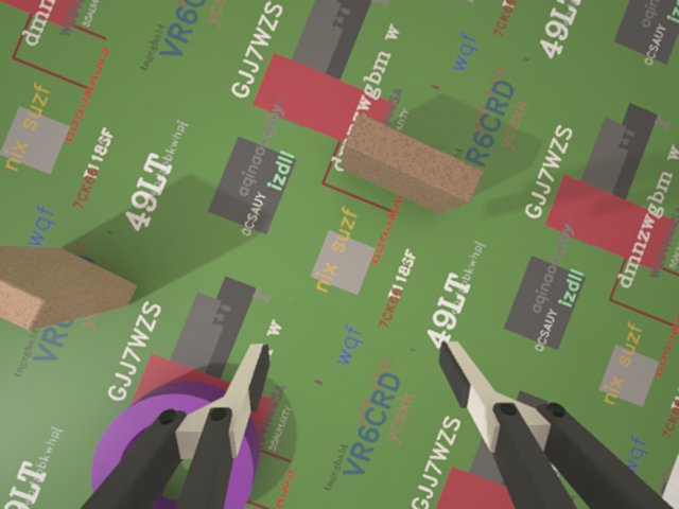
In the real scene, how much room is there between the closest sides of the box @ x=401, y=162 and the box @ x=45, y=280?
183 millimeters
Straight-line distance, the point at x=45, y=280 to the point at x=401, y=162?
224 millimeters
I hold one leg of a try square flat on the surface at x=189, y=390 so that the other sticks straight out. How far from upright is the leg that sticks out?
88 degrees
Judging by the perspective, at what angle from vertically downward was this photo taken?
2 degrees
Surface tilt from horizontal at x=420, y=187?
90 degrees
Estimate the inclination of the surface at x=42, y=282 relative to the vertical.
0 degrees
